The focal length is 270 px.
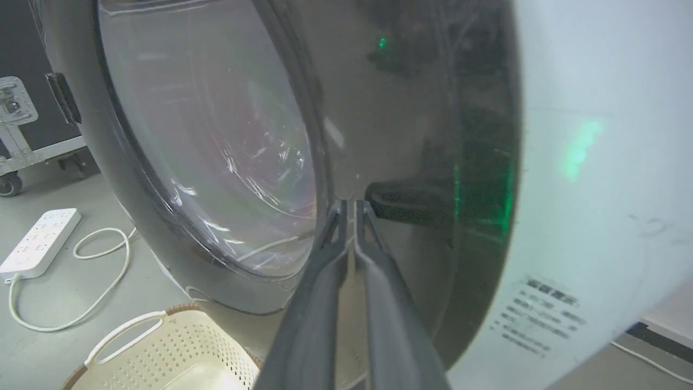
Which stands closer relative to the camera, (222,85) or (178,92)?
(222,85)

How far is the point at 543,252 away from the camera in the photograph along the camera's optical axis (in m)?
0.109

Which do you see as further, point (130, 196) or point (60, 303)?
point (60, 303)

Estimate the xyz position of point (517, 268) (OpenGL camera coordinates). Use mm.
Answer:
(78, -34, -118)

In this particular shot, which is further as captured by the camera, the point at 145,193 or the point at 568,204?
the point at 145,193

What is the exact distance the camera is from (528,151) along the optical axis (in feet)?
0.315

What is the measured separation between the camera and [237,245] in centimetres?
29.8

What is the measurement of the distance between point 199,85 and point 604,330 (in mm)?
333

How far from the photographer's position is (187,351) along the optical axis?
0.481 metres

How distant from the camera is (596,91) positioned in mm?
79

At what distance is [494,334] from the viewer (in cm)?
14.2

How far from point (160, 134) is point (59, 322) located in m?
0.580

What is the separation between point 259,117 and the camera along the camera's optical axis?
22.9cm

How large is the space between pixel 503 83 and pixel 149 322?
73.2 centimetres

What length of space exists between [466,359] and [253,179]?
23.4 cm

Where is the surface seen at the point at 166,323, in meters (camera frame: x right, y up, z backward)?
(-0.296, -0.217, -0.429)

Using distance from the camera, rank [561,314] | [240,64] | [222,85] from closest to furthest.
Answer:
[561,314], [240,64], [222,85]

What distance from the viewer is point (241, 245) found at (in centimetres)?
29.5

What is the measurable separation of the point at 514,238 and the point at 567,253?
20 mm

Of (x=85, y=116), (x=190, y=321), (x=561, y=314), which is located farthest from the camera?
(x=190, y=321)

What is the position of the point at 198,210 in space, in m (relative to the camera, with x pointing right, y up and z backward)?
(-0.179, -0.021, -0.322)

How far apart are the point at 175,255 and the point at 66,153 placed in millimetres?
907

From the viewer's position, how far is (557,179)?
9.5cm
